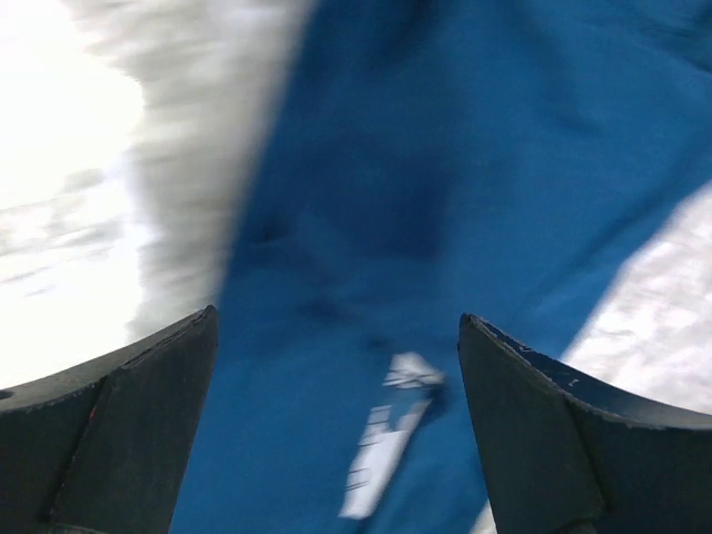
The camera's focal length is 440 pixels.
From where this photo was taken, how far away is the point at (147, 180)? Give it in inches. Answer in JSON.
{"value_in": 6.4}
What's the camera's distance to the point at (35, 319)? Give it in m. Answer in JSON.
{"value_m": 0.166}
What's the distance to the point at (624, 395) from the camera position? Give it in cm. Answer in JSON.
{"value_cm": 8.1}
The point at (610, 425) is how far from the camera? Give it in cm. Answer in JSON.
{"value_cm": 6.1}
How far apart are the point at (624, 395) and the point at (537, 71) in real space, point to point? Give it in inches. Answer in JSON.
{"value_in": 6.7}
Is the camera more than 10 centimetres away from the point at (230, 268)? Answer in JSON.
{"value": true}
